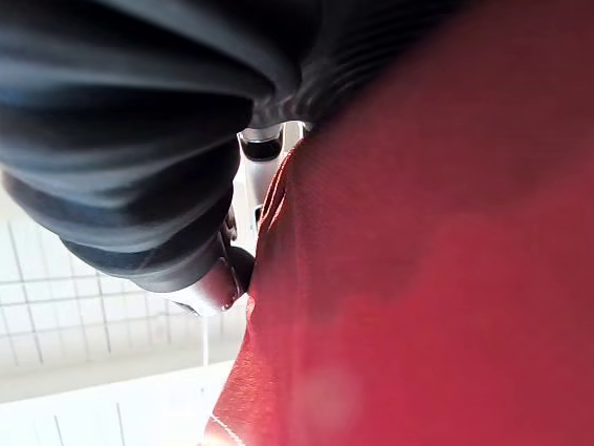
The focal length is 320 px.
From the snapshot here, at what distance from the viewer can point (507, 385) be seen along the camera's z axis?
0.060m

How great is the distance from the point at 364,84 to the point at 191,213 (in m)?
0.055

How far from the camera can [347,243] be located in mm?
82

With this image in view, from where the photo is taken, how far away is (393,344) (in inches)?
2.87

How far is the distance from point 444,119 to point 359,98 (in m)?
0.022

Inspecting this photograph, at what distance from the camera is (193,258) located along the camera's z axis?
0.073m

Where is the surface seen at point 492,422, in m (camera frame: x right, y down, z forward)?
(0.038, 0.039, 0.060)

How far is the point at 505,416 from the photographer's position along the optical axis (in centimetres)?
5.9

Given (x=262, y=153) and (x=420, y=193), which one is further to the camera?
(x=262, y=153)

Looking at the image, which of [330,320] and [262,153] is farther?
[262,153]

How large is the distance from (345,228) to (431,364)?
0.037 m

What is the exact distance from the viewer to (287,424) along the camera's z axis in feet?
0.283

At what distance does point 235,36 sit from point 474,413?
80mm

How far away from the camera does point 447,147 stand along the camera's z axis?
7.3cm

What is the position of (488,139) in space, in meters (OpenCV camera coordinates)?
(0.040, -0.017, 0.069)

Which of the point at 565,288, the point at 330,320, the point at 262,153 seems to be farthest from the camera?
the point at 262,153

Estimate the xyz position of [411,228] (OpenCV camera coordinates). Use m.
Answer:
(0.027, 0.001, 0.075)

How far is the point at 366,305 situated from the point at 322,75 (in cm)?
5.5

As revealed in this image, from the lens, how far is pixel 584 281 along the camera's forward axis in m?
0.058

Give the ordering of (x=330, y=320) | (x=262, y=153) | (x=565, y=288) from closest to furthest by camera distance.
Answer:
1. (x=565, y=288)
2. (x=330, y=320)
3. (x=262, y=153)

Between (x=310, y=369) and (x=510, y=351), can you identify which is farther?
(x=310, y=369)

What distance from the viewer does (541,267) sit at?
62 millimetres
